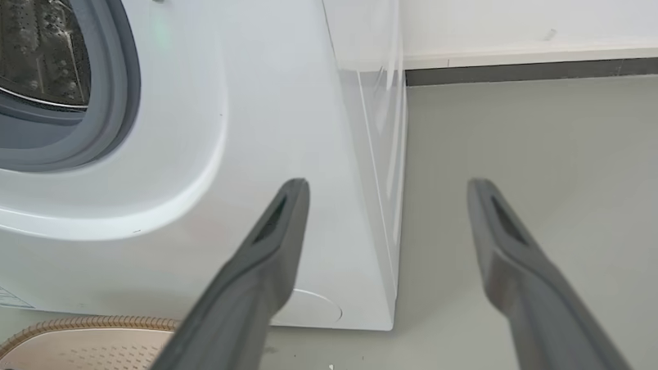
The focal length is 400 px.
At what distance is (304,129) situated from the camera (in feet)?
0.92

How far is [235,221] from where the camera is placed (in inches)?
14.82

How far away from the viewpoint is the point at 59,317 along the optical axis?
2.214ft

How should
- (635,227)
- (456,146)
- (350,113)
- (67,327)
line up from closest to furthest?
(350,113)
(67,327)
(635,227)
(456,146)

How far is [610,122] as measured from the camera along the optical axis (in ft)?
2.29

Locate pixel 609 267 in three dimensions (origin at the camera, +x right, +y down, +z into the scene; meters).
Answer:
(0.390, 0.116, 0.523)

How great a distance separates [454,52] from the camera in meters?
0.82

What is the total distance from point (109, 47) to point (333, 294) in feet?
1.03

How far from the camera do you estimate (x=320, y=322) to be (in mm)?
520

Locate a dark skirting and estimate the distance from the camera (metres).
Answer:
[564, 66], 0.786 metres

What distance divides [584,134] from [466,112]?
0.23m

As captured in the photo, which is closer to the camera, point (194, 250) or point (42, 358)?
point (194, 250)

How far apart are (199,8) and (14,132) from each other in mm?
289

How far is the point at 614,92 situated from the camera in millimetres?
748

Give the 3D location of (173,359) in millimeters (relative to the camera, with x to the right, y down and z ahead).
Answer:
(-24, 27, 68)

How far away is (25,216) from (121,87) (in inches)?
9.98

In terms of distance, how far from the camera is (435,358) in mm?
502

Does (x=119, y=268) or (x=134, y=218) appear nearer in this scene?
(x=134, y=218)
